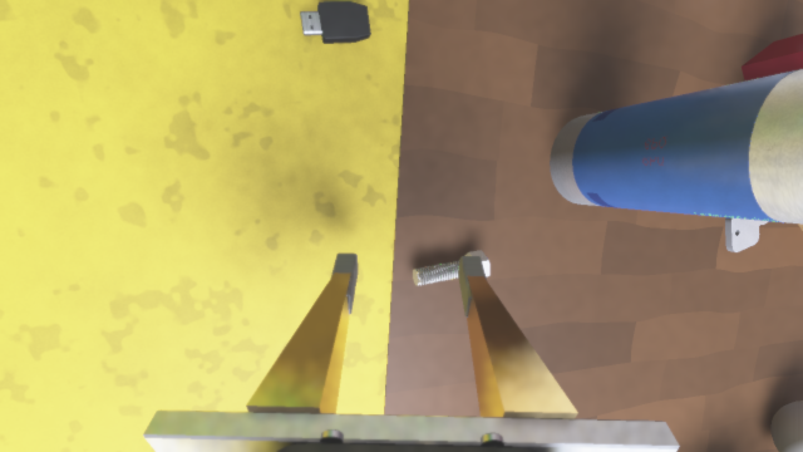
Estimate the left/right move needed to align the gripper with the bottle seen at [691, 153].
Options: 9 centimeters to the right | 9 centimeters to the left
9 centimeters to the right

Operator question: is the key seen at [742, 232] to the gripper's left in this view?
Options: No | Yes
No

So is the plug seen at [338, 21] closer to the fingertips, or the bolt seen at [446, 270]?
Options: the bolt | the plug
the bolt

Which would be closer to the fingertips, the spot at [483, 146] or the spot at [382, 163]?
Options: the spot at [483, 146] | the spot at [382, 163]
the spot at [382, 163]

